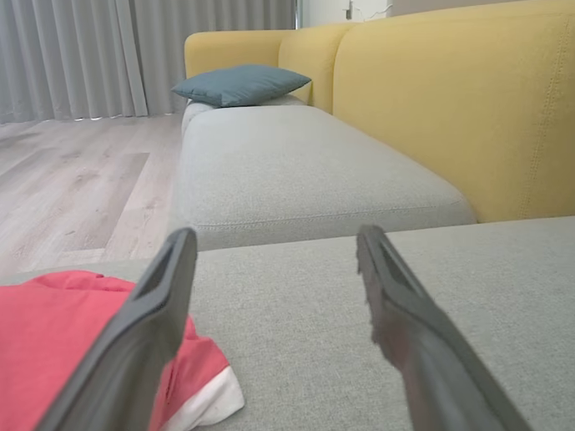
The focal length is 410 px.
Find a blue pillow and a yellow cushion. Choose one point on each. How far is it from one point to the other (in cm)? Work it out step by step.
Blue pillow: pixel (245, 84), depth: about 173.7 cm
Yellow cushion: pixel (524, 93), depth: about 66.5 cm
Difference across the image: about 62.7 cm
Depth difference = 173.7 - 66.5 = 107.2 cm
Distance = sqrt(difference across the image^2 + depth difference^2) = sqrt(62.7^2 + 107.2^2) = 124.2 cm
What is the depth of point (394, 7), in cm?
178.9
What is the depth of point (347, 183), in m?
0.760
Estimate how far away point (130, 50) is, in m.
3.444
